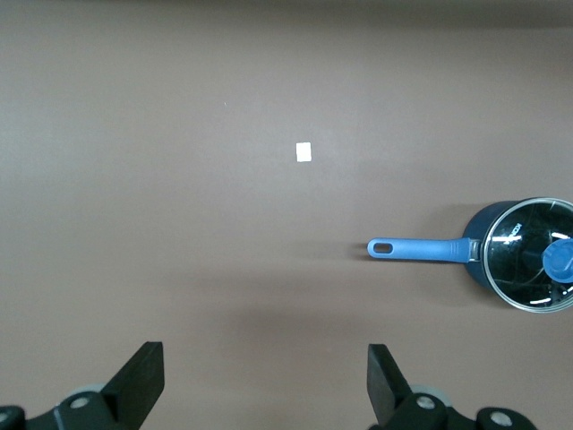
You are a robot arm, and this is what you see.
So how far away from us is the surface at (520, 78) in this picture? -> 58 cm.
Q: distance between the surface at (158, 232) and the surface at (52, 219)? -> 20 cm.
Depth to the surface at (150, 333), please. -> 63 cm.
